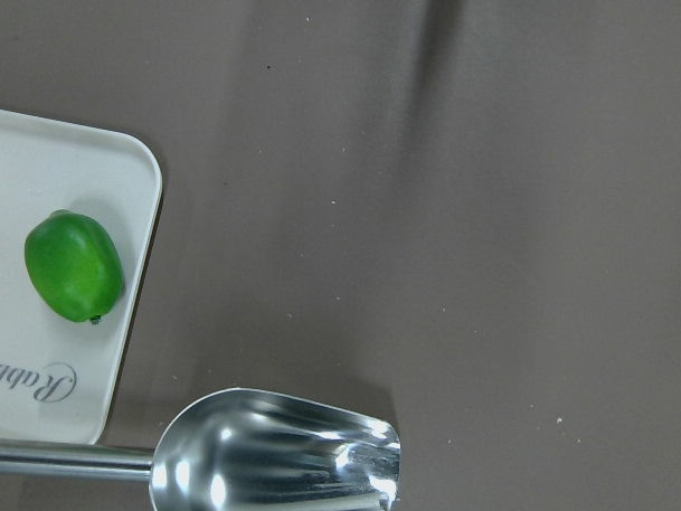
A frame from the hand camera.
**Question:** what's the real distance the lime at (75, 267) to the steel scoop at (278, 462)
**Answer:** The distance is about 16.8cm.

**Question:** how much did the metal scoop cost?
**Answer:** can't tell that from a photo.

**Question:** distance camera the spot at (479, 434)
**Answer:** That's 32.8cm.

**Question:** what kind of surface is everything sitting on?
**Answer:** it's a plain, dull grey-brown surface with a few small specks on it.

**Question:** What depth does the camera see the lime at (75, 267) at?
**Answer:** Its depth is about 30.3cm.

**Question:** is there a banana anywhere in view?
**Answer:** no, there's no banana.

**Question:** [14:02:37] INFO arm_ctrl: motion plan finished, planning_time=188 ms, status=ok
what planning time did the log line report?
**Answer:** the log reported a planning time of 188 ms.

